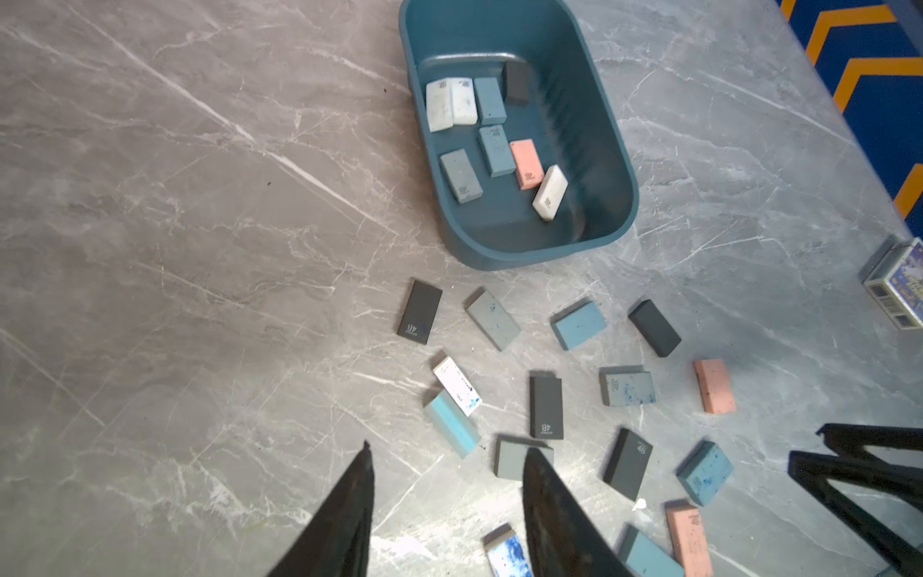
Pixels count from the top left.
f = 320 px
**Question:** The storage box located at x=499, y=254, relative to the gripper: left side or right side?
**Answer:** right

**Question:** How much more must the gripper move forward for its fingers to be level with the storage box located at x=499, y=254?
**Answer:** roughly 15 centimeters

